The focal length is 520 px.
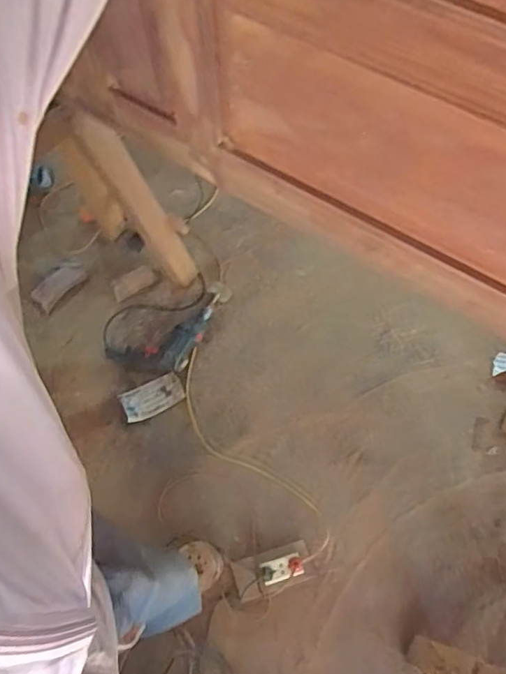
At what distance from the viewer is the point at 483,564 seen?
4.344 feet

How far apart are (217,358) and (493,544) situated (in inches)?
36.22

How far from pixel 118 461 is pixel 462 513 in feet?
3.144

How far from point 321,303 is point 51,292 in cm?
89.8

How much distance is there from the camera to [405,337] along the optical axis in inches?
63.32

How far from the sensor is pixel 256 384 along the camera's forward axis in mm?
1599

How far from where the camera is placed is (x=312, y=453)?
4.897ft

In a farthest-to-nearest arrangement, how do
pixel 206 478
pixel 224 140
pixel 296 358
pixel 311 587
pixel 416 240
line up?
1. pixel 296 358
2. pixel 206 478
3. pixel 311 587
4. pixel 224 140
5. pixel 416 240

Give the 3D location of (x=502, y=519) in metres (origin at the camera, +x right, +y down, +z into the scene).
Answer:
(0.659, 0.484, 1.375)

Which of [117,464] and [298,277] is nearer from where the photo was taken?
[117,464]

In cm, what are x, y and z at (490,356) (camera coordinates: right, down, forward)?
(71.3, 5.8, 156.4)

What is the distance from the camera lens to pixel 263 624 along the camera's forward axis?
1295 mm

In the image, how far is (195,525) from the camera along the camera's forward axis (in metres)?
1.407

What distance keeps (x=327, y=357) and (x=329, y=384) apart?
0.292 feet

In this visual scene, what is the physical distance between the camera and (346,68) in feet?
2.076

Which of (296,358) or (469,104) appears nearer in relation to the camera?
(469,104)

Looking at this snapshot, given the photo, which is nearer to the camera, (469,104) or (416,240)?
(469,104)

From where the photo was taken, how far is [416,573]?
1.333 meters

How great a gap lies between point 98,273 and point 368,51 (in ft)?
4.360

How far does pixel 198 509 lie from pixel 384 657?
22.95 inches

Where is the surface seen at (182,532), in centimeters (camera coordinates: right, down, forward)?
(-19.0, 52.7, 139.5)

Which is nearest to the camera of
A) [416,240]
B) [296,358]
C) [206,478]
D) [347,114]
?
[347,114]

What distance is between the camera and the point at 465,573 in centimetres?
132.1
